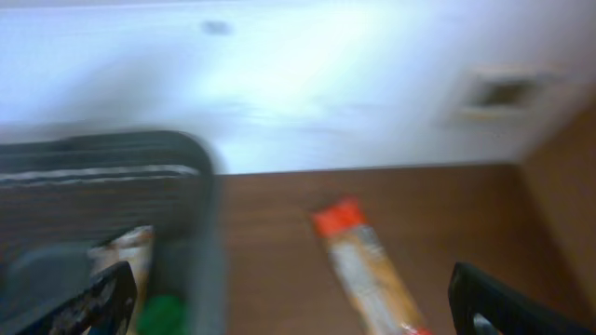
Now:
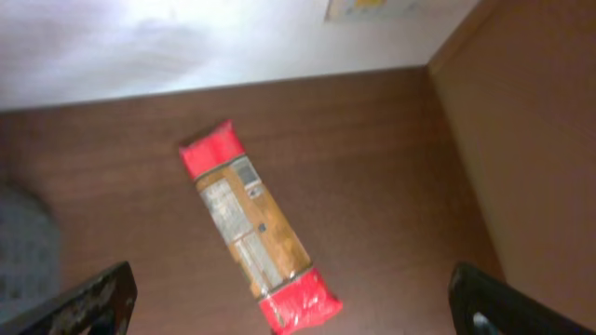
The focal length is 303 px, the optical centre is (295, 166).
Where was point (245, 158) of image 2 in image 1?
[366, 226]
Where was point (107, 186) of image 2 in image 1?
[258, 237]
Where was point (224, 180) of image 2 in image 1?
[351, 243]
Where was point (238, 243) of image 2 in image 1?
[362, 295]
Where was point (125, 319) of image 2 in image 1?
on the gripper
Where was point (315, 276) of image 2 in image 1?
[426, 332]
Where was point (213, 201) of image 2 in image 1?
[341, 258]
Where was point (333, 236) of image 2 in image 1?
[439, 302]
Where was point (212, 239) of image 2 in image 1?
[337, 290]
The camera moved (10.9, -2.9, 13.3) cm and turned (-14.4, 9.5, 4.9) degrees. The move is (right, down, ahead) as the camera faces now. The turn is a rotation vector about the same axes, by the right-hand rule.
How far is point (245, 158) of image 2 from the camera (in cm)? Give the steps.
Match in image 1: (366, 226)
Lens distortion: small
Corrected for the turn = (366, 226) rotated by (14.4, -9.5, -4.9) degrees = (315, 145)
Disparity in x = 315 − 245 = 70 px
Pixels from centre = 315 − 295 = 20 px
Depth = (focal length × move right − pixels from centre × move ahead) / disparity = (303 × 10.9 − 20 × 13.3) / 70 = (3302.7 − 266) / 70 = 3036.7 / 70 = 43.4 cm
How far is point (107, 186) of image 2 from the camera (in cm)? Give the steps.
Match in image 1: (258, 237)
Lens distortion: small
Corrected for the turn = (258, 237) rotated by (14.4, -9.5, -4.9) degrees = (210, 166)
Disparity in x = 210 − 107 = 103 px
Pixels from centre = 210 − 295 = -85 px
Depth = (focal length × move right − pixels from centre × move ahead) / disparity = (303 × 10.9 − (-85) × 13.3) / 103 = (3302.7 − (-1130.5)) / 103 = 4433.2 / 103 = 43.0 cm
